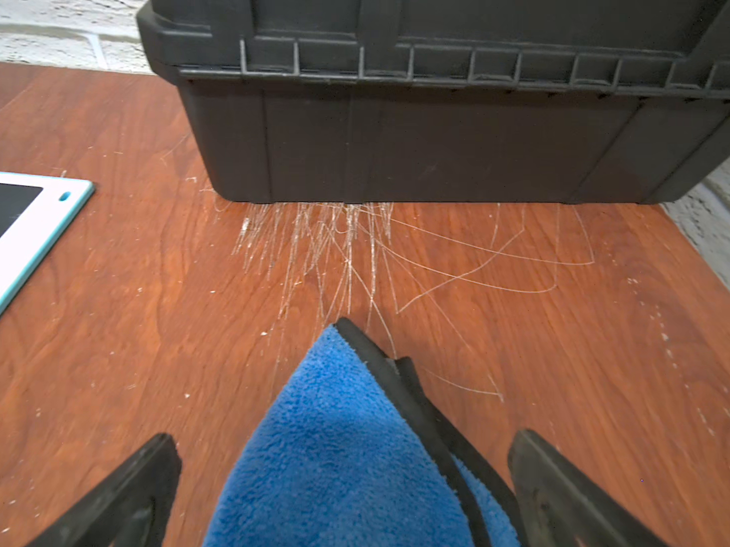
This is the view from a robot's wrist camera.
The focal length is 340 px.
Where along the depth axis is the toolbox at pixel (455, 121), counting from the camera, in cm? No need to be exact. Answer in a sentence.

The estimated depth of the toolbox at pixel (455, 121) from the camera is 20 cm.

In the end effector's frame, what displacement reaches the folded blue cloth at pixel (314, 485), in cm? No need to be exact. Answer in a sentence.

Measured from the fingertips in the gripper frame, the folded blue cloth at pixel (314, 485) lies 1 cm to the left, 4 cm down and 2 cm forward.

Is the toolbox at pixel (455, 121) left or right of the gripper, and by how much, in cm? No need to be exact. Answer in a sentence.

I need to move sideways to line up with the toolbox at pixel (455, 121), and the move is 6 cm to the right.

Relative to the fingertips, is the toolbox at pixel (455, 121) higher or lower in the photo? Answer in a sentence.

The toolbox at pixel (455, 121) is higher in the photo.

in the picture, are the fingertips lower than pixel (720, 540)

No.

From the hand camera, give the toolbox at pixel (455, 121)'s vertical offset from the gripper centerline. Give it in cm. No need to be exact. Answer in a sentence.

Looking through the wrist camera, the vertical separation between the gripper's forward line and the toolbox at pixel (455, 121) is 7 cm up.

